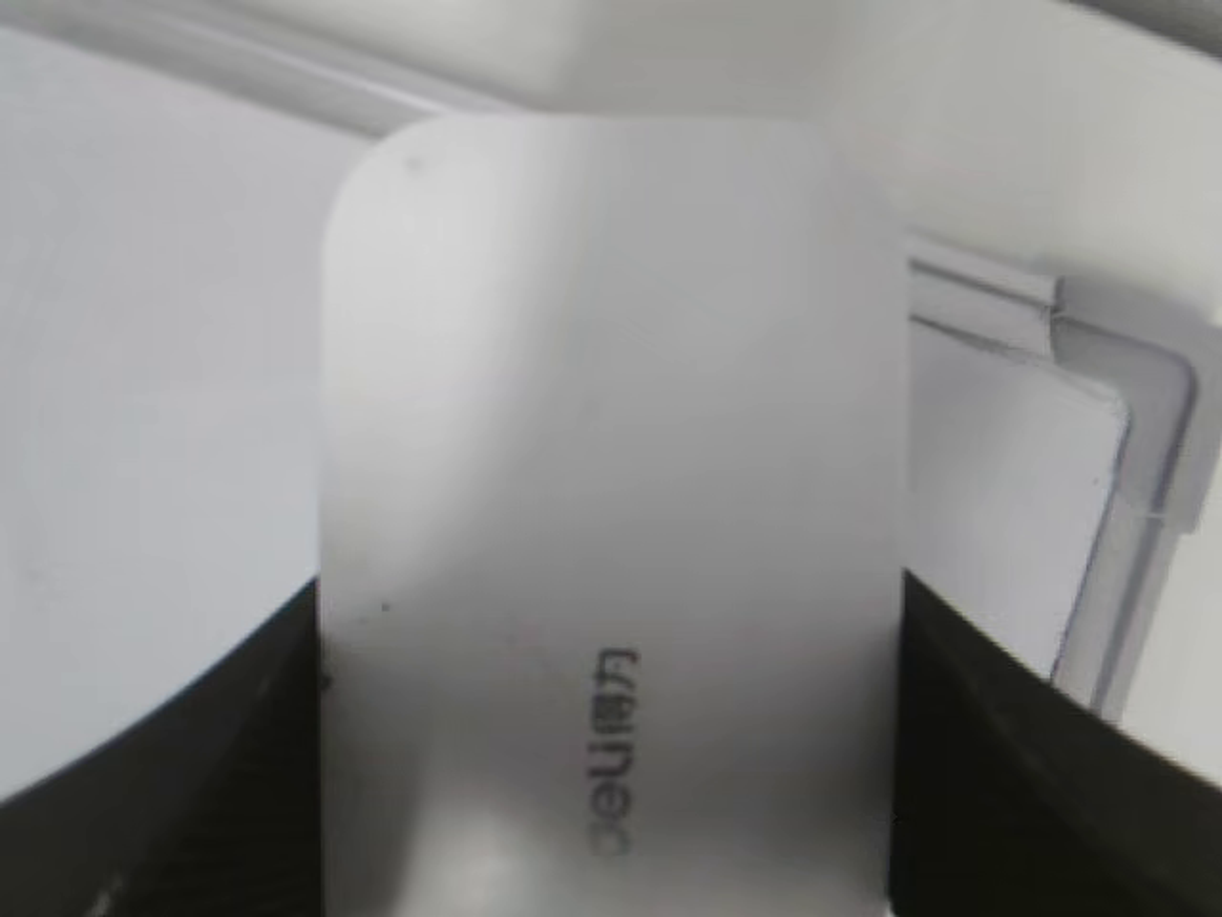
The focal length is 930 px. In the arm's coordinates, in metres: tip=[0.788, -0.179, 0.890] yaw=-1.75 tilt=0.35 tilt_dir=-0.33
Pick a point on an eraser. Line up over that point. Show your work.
Eraser: pixel (608, 518)
Where the gripper would land: (606, 620)
Gap right in the image ≈ -0.002 m
Gap up in the image ≈ 0.018 m
Image right, in the arm's axes = (cos(yaw), sin(yaw)) = (cos(-1.75), sin(-1.75)) = (-0.178, -0.984)
Image up, in the arm's axes = (-sin(yaw), cos(yaw)) = (0.984, -0.178)
Move = gap right · image right + gap up · image up = -0.002 · (-0.178, -0.984) + 0.018 · (0.984, -0.178) = (0.018, -0.001) m
New position = tip + move = (0.788, -0.179) + (0.018, -0.001) = (0.806, -0.180) m
Length of the move = √(0.018² + (-0.001)²) = 0.018 m
Lined up before moving (within 0.02 m)? 0.018 < 0.02, so yes
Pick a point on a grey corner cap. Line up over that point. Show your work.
Grey corner cap: pixel (1159, 363)
Where the gripper would land: (606, 620)
Gap right in the image ≈ 0.140 m
Gap up in the image ≈ 0.030 m
Image right, in the arm's axes = (cos(yaw), sin(yaw)) = (cos(-1.75), sin(-1.75)) = (-0.178, -0.984)
Image up, in the arm's axes = (-sin(yaw), cos(yaw)) = (0.984, -0.178)
Move = gap right · image right + gap up · image up = 0.140 · (-0.178, -0.984) + 0.030 · (0.984, -0.178) = (0.005, -0.143) m
New position = tip + move = (0.788, -0.179) + (0.005, -0.143) = (0.793, -0.322) m
Length of the move = √(0.005² + (-0.143)²) = 0.143 m
Lined up before moving (within 0.02 m)? 0.143 ≥ 0.02, so no
